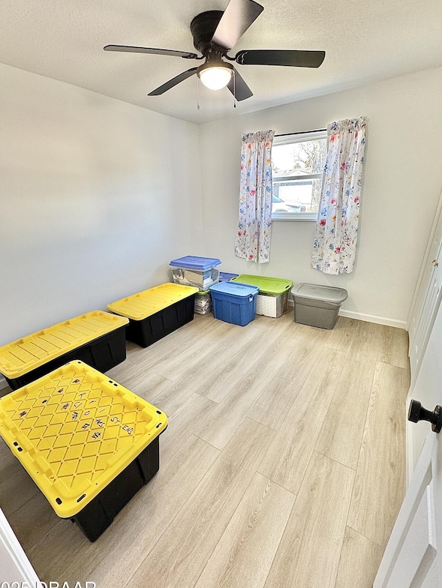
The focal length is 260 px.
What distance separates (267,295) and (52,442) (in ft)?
7.88

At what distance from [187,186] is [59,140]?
1623 millimetres

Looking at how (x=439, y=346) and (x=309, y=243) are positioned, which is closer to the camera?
(x=439, y=346)

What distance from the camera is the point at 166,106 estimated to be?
278cm

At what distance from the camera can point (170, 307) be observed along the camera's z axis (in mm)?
2783

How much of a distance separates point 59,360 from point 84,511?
117cm

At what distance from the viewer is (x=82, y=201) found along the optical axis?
238cm

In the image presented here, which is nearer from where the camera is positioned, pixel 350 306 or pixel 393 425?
pixel 393 425

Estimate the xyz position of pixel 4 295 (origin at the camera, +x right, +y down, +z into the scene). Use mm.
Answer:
(-1685, 11, 1985)

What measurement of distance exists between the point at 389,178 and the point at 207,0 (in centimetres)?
207

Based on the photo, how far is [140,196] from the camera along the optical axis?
291 cm

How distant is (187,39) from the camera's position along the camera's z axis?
5.34 ft

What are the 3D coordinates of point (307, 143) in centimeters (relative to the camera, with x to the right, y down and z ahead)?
(95, -165, 292)

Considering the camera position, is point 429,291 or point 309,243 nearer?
point 429,291

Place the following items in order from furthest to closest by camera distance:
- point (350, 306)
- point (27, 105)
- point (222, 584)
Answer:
point (350, 306)
point (27, 105)
point (222, 584)

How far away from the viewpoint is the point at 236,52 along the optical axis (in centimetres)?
182

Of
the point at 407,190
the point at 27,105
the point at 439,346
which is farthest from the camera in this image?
the point at 407,190

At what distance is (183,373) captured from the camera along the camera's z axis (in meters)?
2.18

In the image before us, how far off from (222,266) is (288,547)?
10.5ft

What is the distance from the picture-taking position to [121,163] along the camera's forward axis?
8.73 ft

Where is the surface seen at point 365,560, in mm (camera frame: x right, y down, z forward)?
(580, 1073, 1043)

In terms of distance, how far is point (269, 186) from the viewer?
3.08 m

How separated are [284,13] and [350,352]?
7.93ft
